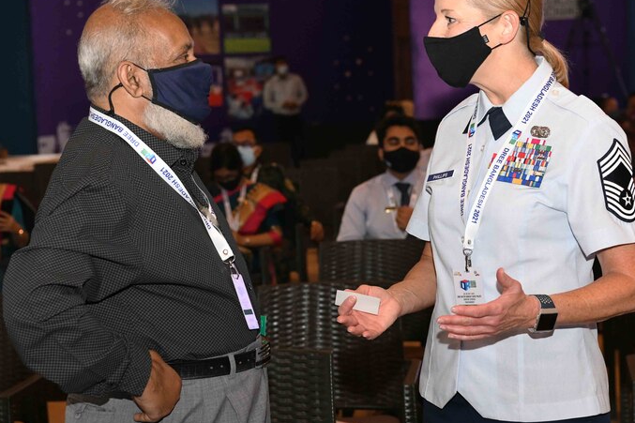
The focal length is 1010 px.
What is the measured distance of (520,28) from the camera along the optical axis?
2.00 metres

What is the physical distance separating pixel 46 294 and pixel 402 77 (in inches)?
742

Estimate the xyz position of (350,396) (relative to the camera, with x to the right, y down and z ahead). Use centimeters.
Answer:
(12, 70, 380)

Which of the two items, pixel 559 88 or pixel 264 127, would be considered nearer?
pixel 559 88

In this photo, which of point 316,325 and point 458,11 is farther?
point 316,325

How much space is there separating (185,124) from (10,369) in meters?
1.97

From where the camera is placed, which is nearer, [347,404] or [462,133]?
[462,133]

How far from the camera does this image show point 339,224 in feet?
22.7

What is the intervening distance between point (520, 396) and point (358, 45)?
50.5 feet

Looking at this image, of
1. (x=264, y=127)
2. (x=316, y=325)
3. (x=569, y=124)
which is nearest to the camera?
(x=569, y=124)

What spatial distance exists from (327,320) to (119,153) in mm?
1783

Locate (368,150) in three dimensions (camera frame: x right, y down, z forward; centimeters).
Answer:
(50, -60, 989)

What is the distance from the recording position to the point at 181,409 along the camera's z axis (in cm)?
209

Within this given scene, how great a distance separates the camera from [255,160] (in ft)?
26.1

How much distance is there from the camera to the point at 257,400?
223 centimetres

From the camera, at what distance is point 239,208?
6255 mm

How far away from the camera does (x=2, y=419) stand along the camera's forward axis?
3.34 m

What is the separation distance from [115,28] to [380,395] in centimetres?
208

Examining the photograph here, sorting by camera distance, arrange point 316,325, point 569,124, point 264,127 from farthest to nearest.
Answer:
point 264,127
point 316,325
point 569,124

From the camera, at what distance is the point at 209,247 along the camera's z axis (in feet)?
6.94

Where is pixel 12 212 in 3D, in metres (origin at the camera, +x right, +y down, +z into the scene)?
(-1.87, 0.01, 6.17)

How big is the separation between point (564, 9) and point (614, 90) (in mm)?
1209

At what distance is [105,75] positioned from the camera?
2175mm
